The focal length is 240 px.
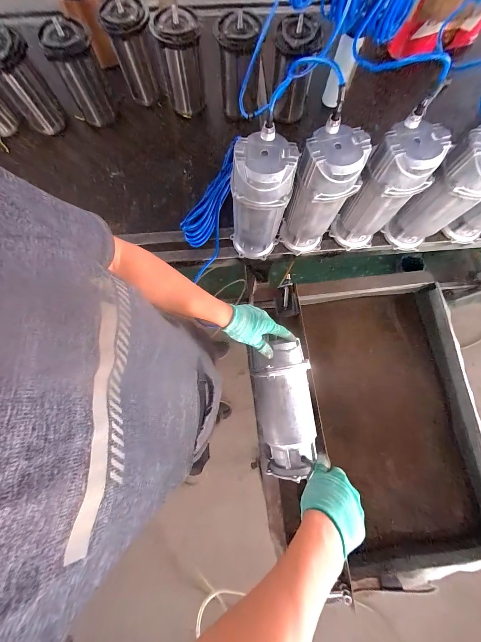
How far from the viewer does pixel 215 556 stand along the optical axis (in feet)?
4.016

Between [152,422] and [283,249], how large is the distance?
612 mm

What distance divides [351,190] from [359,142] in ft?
0.267

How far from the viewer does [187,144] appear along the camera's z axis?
0.942 metres

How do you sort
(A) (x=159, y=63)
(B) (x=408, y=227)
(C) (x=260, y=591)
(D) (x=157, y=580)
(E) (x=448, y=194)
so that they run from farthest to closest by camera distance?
(D) (x=157, y=580) > (A) (x=159, y=63) > (B) (x=408, y=227) > (E) (x=448, y=194) > (C) (x=260, y=591)

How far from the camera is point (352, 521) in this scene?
350 millimetres

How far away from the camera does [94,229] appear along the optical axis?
1.187ft

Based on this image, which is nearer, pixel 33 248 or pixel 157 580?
pixel 33 248

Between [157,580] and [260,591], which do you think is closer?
[260,591]

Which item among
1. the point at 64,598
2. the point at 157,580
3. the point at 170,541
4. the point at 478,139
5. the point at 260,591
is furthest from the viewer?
the point at 170,541

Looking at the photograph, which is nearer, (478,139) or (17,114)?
(478,139)

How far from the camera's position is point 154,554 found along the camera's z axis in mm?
1282

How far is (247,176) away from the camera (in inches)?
18.03

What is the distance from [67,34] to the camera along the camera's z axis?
64.1 centimetres

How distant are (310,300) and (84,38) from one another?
3.145 feet

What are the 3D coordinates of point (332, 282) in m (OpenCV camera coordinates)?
(0.273, -0.113, 0.723)

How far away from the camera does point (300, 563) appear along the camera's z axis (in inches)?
11.62

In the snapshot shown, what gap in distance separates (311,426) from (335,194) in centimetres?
51.3

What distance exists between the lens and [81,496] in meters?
0.181

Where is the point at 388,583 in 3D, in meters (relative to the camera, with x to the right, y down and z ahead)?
(0.348, 0.619, 0.574)

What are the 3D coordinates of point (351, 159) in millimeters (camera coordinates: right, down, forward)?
(208, -304, 457)

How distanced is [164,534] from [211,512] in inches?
10.73

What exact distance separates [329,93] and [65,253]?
42.12 inches
